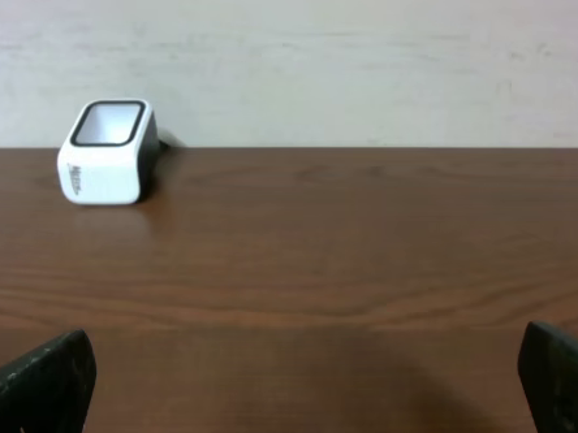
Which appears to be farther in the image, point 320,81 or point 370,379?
point 320,81

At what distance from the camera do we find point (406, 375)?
277 millimetres

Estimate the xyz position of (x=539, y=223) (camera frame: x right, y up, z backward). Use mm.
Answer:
(257, -7, -424)

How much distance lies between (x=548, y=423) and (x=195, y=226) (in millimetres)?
378

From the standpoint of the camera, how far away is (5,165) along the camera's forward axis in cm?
56.4

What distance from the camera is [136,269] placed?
14.85 inches

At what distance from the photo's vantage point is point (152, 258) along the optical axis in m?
0.391

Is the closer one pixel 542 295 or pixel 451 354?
pixel 451 354

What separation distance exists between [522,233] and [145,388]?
363 mm

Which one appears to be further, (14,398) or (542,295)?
(542,295)

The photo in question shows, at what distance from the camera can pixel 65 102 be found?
0.577m

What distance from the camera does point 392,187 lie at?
1.615ft

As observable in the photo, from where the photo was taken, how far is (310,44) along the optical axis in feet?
1.727

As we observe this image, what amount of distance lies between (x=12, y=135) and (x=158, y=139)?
227 millimetres

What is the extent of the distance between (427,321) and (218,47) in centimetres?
41.3

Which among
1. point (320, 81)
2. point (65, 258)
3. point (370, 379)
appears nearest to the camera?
point (370, 379)

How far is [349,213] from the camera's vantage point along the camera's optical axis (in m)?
0.447

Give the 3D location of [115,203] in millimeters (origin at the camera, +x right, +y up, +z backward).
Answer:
(-191, 14, -469)

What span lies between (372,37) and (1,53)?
0.475 meters

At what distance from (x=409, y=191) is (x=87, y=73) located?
0.439m

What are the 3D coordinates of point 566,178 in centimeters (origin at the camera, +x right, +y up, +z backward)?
(33.9, 4.6, -50.2)

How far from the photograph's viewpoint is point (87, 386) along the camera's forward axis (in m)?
0.094

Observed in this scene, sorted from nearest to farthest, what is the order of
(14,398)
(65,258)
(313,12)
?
(14,398) → (65,258) → (313,12)
